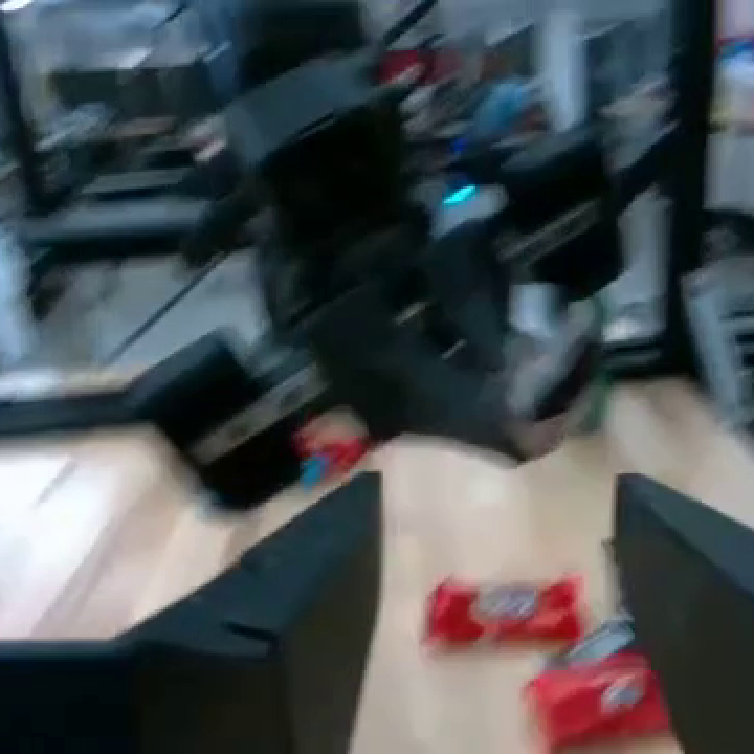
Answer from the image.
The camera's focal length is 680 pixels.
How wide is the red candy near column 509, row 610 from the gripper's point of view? ~0.029 m
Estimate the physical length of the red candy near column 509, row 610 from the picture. ~0.085 m
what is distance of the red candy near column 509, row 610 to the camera ~0.374 m
